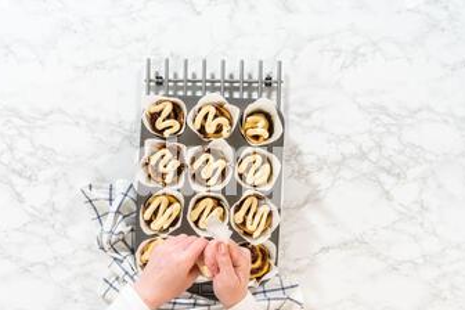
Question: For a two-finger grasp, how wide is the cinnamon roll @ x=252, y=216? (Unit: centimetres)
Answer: roughly 7.7cm

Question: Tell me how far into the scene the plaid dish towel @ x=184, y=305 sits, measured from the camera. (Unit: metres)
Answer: roughly 1.707m

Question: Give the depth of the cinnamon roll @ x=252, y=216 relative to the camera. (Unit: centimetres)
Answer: roughly 166.9cm

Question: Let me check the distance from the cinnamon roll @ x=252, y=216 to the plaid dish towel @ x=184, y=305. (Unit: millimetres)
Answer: roughly 201mm

